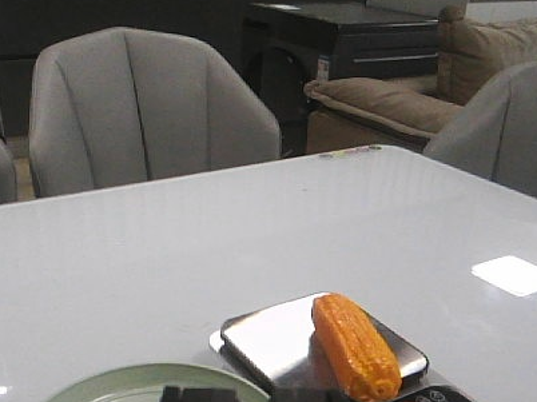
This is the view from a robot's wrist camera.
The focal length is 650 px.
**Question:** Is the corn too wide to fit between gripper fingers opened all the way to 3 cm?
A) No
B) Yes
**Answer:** B

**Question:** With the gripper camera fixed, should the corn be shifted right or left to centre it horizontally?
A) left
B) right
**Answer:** A

